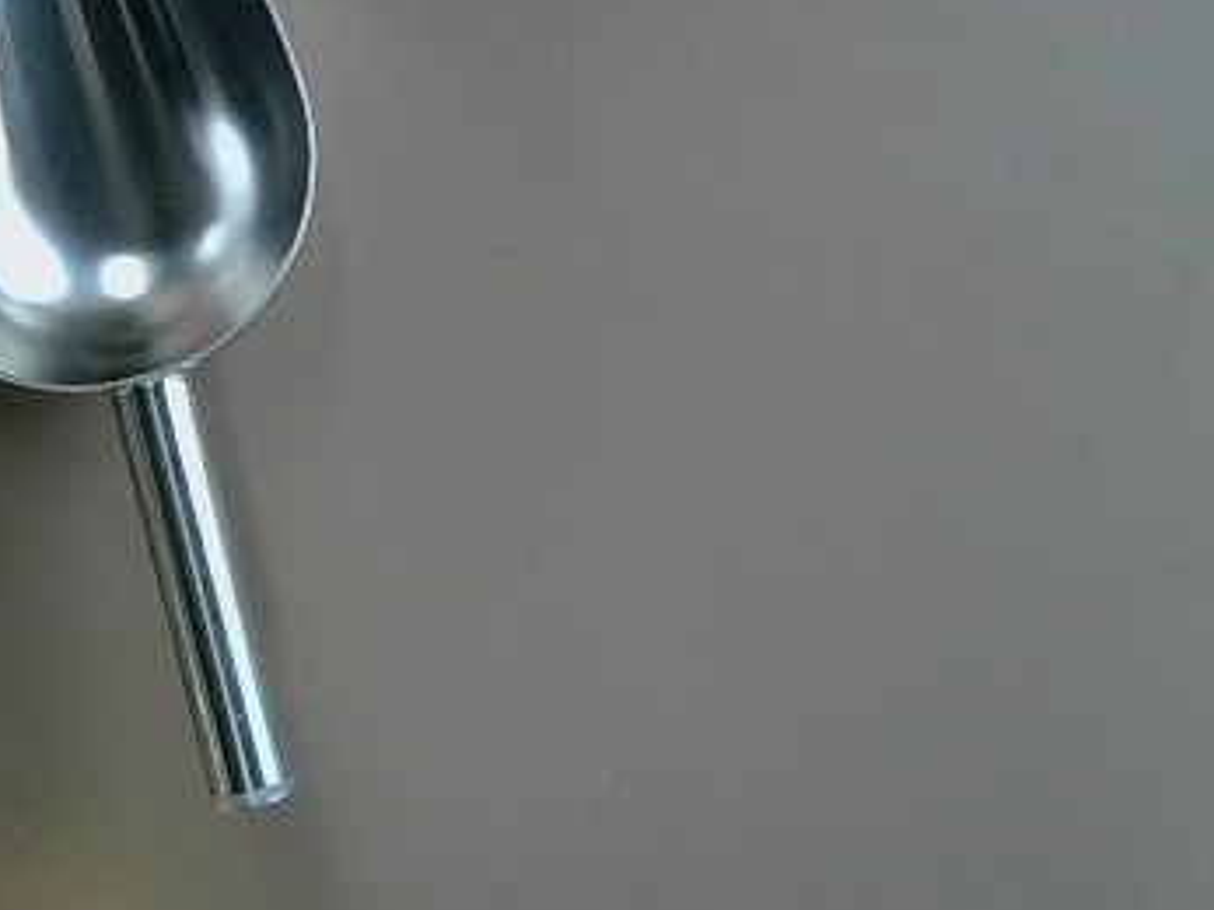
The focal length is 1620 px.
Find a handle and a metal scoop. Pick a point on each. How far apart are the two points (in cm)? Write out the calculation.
Handle: pixel (187, 530), depth ≈ 34.4 cm
Metal scoop: pixel (85, 145), depth ≈ 35.9 cm
Offset across the image ≈ 8.8 cm
Depth offset = 35.9 - 34.4 = 1.5 cm
Total distance = √(offset across the image² + depth offset²) = √(8.8² + 1.5²) = 8.9 cm
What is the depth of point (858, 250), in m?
0.387
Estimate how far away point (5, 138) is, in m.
0.356
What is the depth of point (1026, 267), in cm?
38.8
